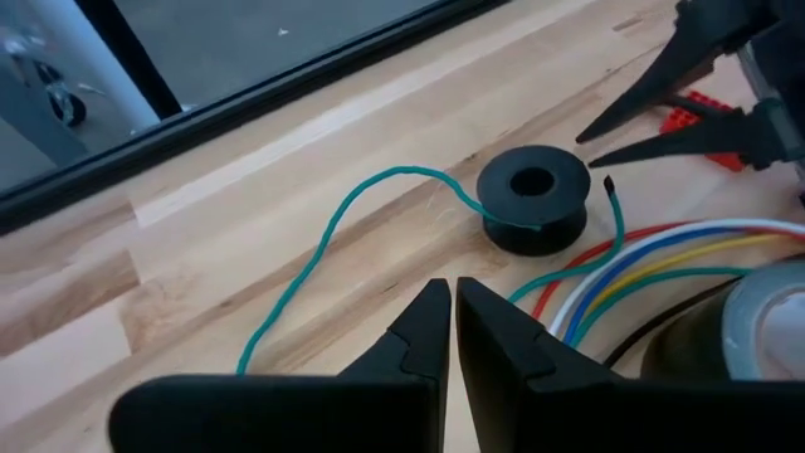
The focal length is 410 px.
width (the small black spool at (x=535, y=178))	5.9 centimetres
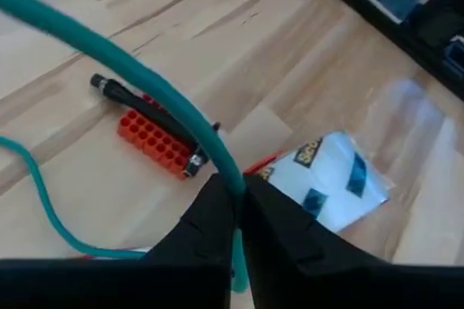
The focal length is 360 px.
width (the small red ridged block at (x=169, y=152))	2.1 centimetres
